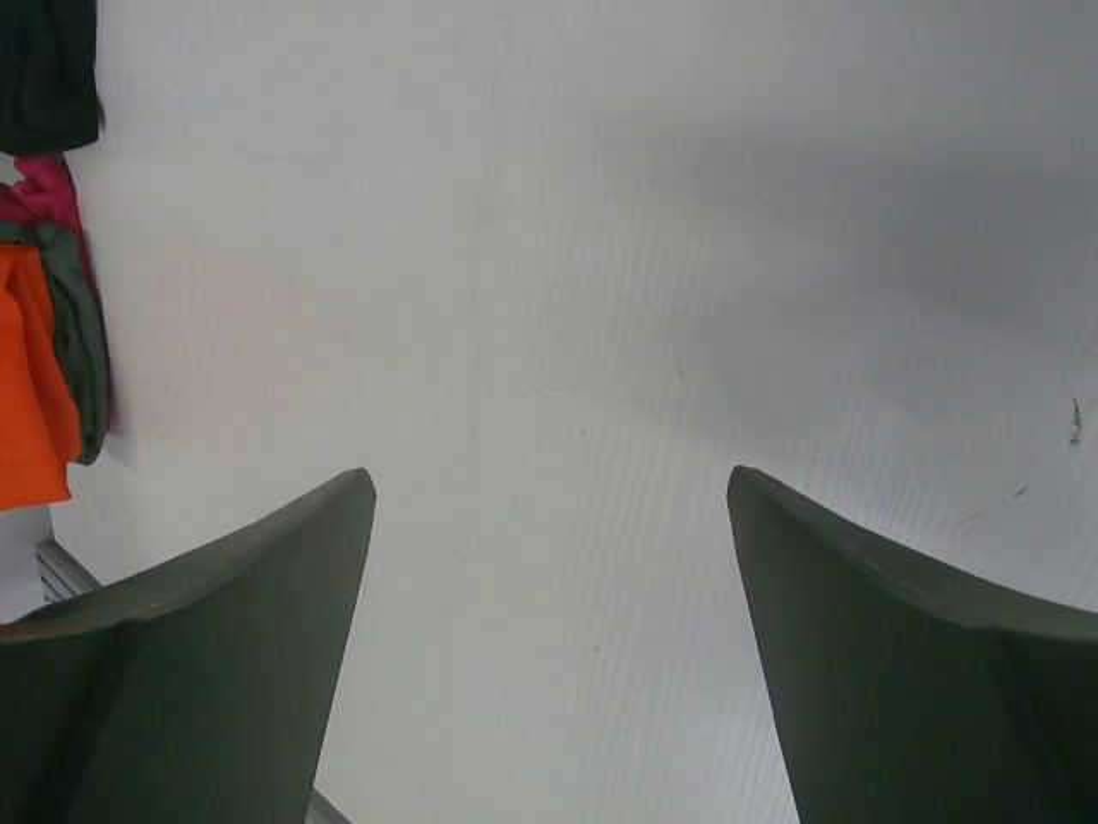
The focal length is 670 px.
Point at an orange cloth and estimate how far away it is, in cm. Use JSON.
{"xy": [40, 419], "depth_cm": 50.2}
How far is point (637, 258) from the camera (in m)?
0.26
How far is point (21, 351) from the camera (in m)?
0.49
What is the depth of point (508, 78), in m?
0.28
